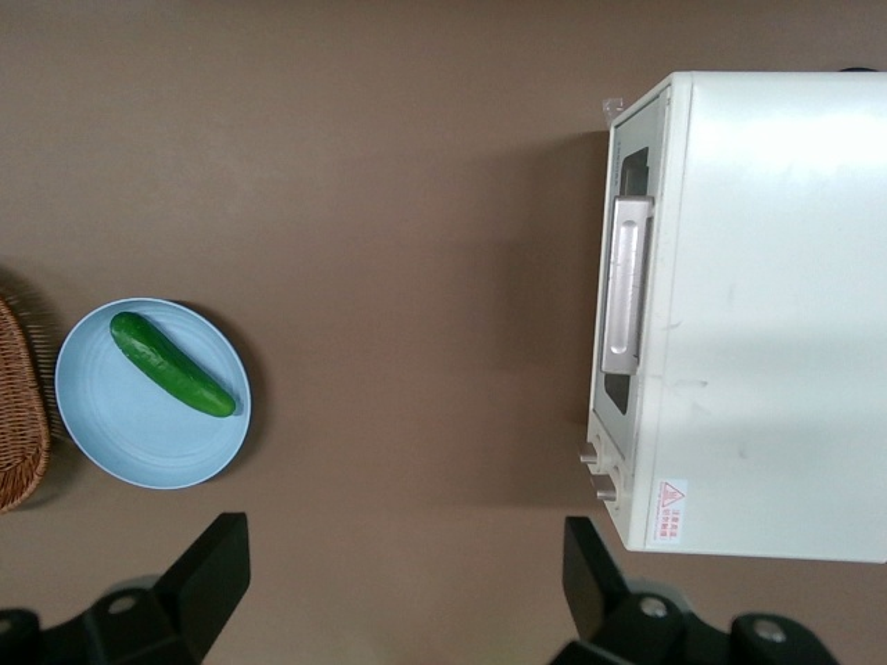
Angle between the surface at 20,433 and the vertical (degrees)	86 degrees
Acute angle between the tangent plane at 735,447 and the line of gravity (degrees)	89 degrees
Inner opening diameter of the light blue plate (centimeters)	21 cm
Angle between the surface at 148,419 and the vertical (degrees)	90 degrees
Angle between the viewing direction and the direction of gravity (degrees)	11 degrees
